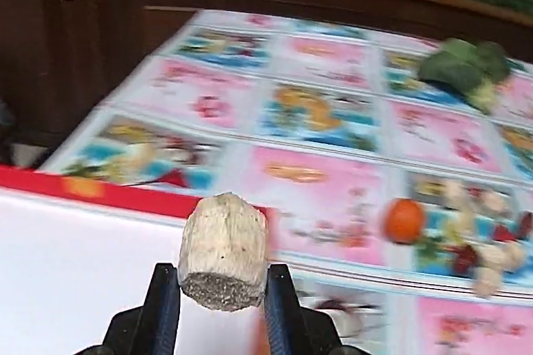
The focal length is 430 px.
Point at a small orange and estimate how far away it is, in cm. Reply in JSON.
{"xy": [404, 223], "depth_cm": 29.2}
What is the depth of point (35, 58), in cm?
147.7
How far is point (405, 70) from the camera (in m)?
0.57
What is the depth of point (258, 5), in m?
1.34
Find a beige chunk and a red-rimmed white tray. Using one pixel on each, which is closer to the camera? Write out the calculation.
Beige chunk: at (224, 245), depth ≈ 11.5 cm
Red-rimmed white tray: at (2, 270), depth ≈ 25.4 cm
Comparison: 11.5 < 25.4
Closer to the camera: beige chunk
